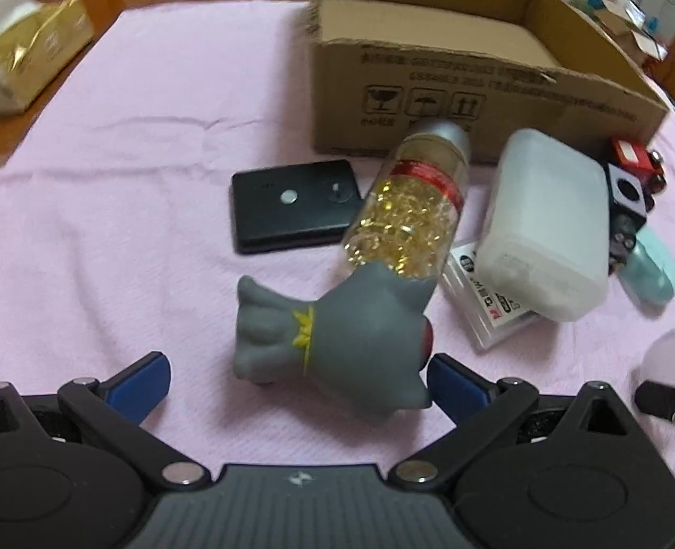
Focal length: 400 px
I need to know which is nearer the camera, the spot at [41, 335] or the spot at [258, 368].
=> The spot at [258, 368].
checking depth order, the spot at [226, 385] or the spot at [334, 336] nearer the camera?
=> The spot at [334, 336].
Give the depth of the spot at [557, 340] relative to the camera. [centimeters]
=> 17.9 cm.
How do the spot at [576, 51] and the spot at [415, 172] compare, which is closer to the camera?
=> The spot at [415, 172].
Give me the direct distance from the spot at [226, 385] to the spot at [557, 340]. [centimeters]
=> 16.1 cm.
